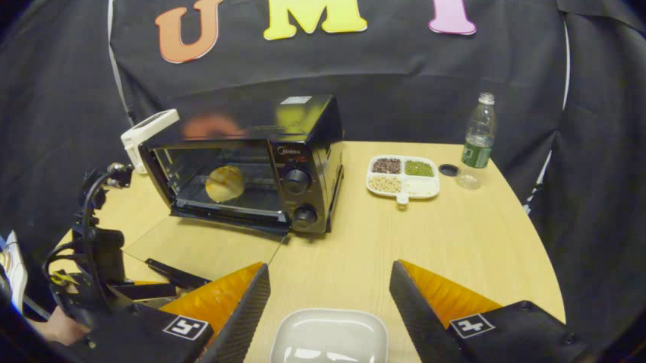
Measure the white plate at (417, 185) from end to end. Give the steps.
Actual span ~ 15.0 cm
Edge pixels: (365, 176), (439, 183)
Span in the image = sqrt((439 - 365)**2 + (183 - 176)**2) = 74 px
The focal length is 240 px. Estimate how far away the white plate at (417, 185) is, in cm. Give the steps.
Depth = focal length * actual span / span in the image = 240 * 15.0 / 74 = 48.6 cm
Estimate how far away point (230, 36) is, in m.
0.698
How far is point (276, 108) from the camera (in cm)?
41.0
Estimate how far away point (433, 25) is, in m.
0.589
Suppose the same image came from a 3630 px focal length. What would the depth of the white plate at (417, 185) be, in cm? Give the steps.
Depth = focal length * actual span / span in the image = 3630 * 15.0 / 74 = 735.8 cm
